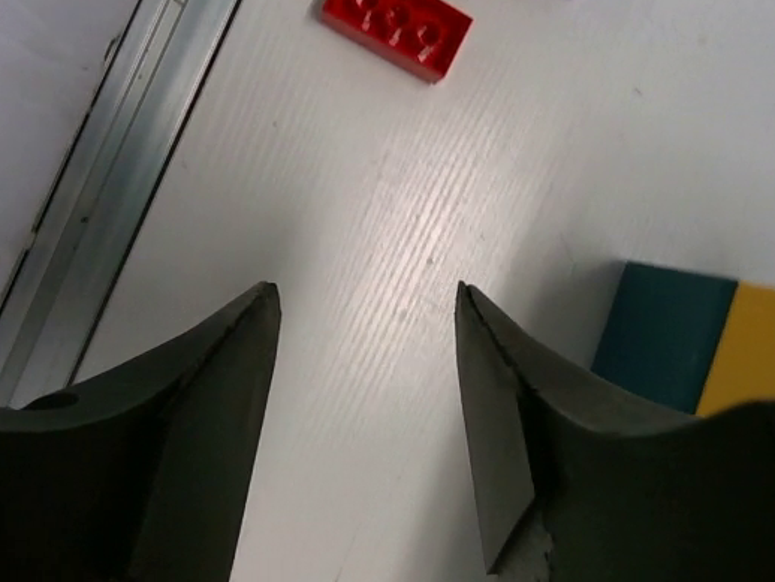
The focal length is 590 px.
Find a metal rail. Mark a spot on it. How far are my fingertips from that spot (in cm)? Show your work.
Where the fingertips would meet: at (366, 297), depth ≈ 14.9 cm
Metal rail: at (135, 118), depth ≈ 27.1 cm
Ahead = object depth - fingertip depth = 27.1 - 14.9 = 12.2 cm
Right of the fingertips ≈ -11.3 cm
Down from the fingertips ≈ -6.9 cm
Straight-line distance = √(ahead² + right² + down²) = √(12.2² + (-11.3)² + (-6.9)²) = 18.0 cm
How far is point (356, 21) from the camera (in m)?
0.267
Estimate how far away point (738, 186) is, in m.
0.327
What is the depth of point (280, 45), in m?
0.280
